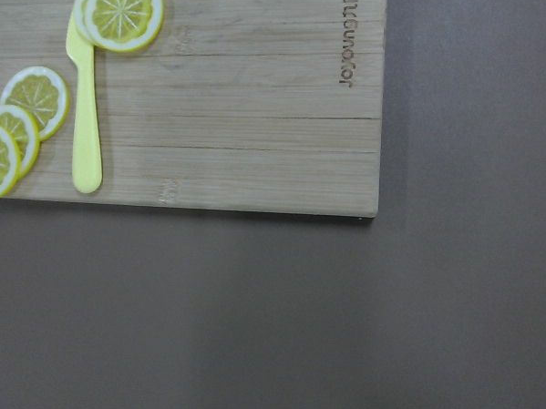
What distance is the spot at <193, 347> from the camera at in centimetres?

30.2 centimetres.

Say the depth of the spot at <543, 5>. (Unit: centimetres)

Close to 27.6 centimetres.

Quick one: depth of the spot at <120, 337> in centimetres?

Close to 31.3 centimetres.

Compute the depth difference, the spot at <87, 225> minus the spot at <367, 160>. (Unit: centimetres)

5.1 centimetres, approximately.

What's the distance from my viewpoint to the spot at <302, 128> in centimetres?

About 28.4 centimetres from the camera.

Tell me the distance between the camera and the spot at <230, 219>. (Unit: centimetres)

Depth: 30.4 centimetres.

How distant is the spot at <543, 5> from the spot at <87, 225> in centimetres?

Roughly 36.0 centimetres.

